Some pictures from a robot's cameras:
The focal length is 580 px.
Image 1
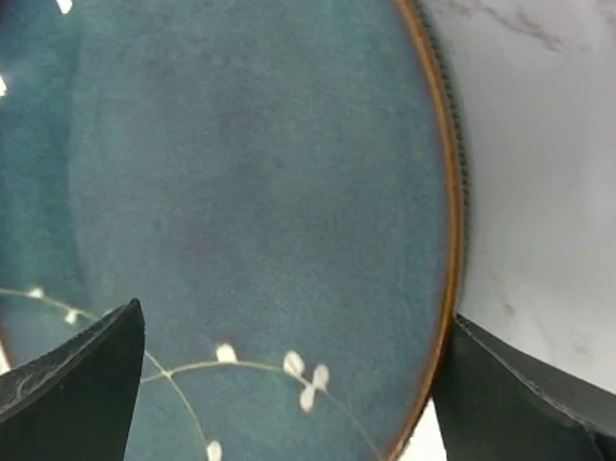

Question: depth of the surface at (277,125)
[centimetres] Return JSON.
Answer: {"value_cm": 19.1}

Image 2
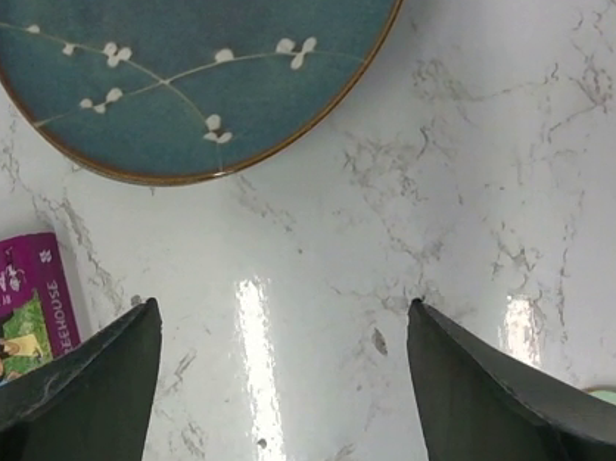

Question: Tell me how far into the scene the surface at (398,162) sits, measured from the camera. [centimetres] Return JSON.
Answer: {"value_cm": 26.6}

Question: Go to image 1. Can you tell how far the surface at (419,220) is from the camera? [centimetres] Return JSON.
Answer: {"value_cm": 16.9}

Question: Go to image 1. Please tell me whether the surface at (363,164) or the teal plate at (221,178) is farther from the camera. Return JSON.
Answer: {"value": "teal plate at (221,178)"}

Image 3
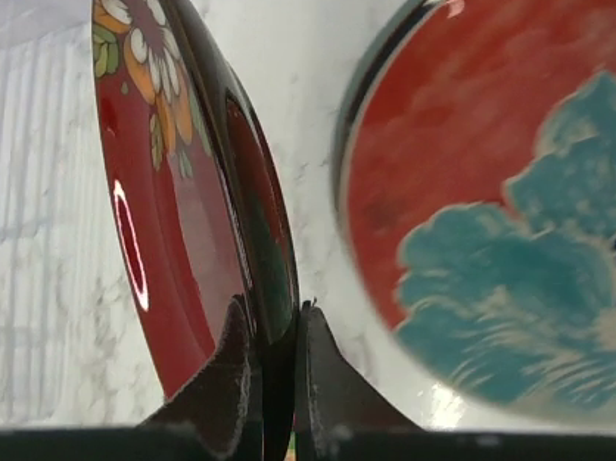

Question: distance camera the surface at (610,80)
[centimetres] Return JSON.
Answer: {"value_cm": 25.4}

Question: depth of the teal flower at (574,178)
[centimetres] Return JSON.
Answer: {"value_cm": 25.6}

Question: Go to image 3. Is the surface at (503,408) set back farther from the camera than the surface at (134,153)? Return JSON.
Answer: {"value": true}

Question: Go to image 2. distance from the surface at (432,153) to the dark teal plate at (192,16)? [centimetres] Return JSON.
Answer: {"value_cm": 13.0}

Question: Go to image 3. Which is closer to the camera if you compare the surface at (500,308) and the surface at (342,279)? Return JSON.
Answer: {"value": "surface at (500,308)"}

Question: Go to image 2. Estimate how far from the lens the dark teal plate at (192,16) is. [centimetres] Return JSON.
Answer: {"value_cm": 27.2}

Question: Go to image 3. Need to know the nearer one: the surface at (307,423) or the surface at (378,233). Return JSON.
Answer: {"value": "surface at (307,423)"}

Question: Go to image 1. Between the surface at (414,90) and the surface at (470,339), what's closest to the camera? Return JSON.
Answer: {"value": "surface at (470,339)"}

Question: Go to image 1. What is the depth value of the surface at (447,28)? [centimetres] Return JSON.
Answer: {"value_cm": 16.5}

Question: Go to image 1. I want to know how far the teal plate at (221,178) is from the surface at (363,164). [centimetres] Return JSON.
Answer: {"value_cm": 5.5}

